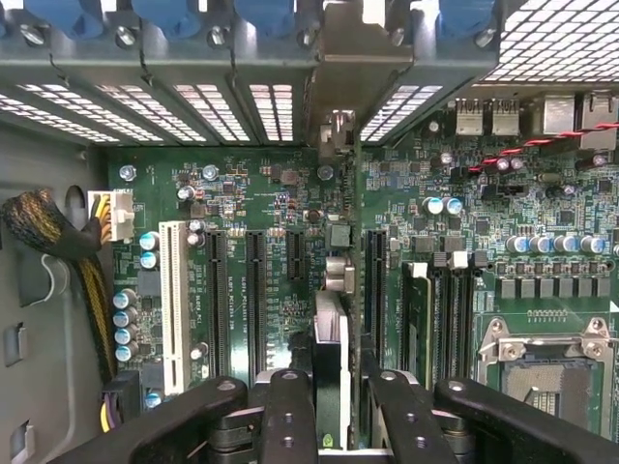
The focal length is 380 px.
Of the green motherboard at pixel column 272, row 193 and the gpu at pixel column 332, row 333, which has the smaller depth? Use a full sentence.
From the camera's viewpoint, the closer of the green motherboard at pixel column 272, row 193 and the gpu at pixel column 332, row 333 is the gpu.
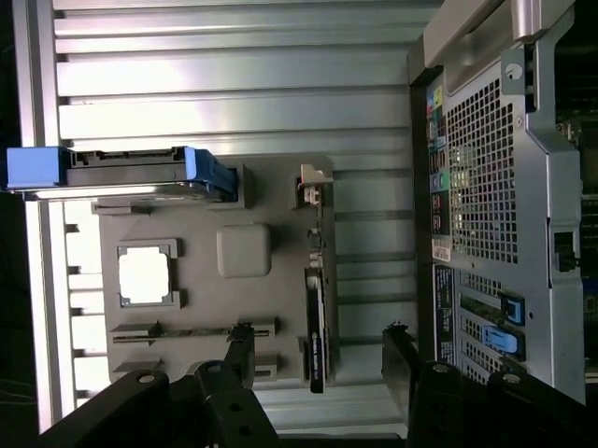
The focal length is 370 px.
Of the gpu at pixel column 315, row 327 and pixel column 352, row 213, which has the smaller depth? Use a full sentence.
From the camera's viewpoint, the closer of the gpu at pixel column 315, row 327 and pixel column 352, row 213 is the gpu at pixel column 315, row 327.
